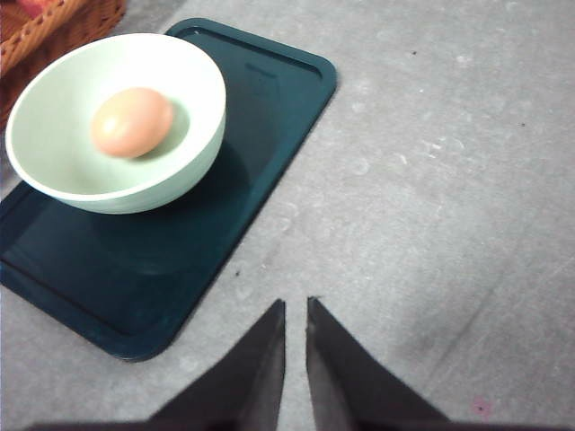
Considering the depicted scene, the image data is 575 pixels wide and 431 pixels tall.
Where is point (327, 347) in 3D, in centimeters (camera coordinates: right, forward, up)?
(0.7, 9.3, -3.0)

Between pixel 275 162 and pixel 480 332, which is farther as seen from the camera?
pixel 275 162

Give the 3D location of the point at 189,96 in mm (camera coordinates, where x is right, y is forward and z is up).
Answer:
(-75, 286, 83)

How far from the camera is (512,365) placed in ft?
0.744

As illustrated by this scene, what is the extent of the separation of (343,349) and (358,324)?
0.512 feet

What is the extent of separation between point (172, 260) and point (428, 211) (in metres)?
0.171

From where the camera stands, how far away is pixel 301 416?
22.0cm

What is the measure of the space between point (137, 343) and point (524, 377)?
0.710ft

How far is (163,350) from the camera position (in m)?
0.238

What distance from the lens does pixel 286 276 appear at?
0.257 m

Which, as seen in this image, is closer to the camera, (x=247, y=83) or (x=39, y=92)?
(x=39, y=92)

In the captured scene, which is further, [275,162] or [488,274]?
[275,162]

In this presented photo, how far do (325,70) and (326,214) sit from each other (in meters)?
0.126

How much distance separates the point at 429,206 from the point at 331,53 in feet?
0.534

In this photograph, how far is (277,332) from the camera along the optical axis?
101mm

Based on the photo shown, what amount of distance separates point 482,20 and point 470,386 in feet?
1.002

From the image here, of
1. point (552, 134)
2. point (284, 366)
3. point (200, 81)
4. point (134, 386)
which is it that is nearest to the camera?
point (284, 366)

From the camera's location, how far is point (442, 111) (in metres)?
0.313

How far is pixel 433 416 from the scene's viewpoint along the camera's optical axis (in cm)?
6.8

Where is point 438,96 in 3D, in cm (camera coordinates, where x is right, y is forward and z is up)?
(11.2, 32.0, 9.3)

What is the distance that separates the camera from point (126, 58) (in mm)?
281

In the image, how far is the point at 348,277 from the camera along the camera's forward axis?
25.5 centimetres

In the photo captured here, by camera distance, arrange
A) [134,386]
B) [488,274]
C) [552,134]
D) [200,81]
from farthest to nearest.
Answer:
[552,134]
[200,81]
[488,274]
[134,386]
